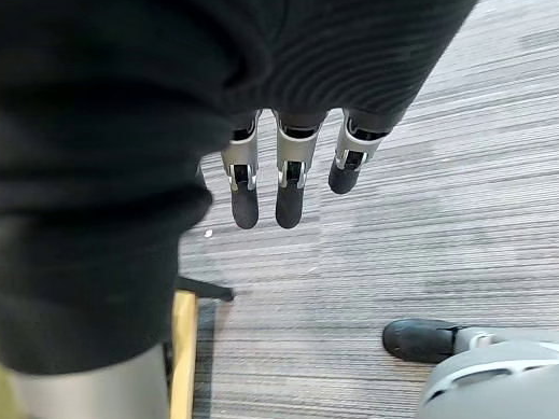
**Question:** What's the range from the camera to pixel <358, 318>? Round it.
**Answer:** 54 centimetres

**Question:** Depth difference? pixel <467, 329> vs. pixel <149, 205>. Round it.
**Answer:** 42 centimetres

**Question:** Pixel <310, 269> further away than pixel <176, 368>?
**Answer:** yes

**Question:** Say how far pixel <241, 281> is from pixel <176, 368>. Round it.
**Answer:** 20 centimetres

**Question:** Checking: how far is pixel <241, 281> from my camera right now? Round it.
**Answer:** 64 centimetres

**Question:** Check whether the distance from the camera to pixel <349, 246> exceeds 80 centimetres.
**Answer:** no

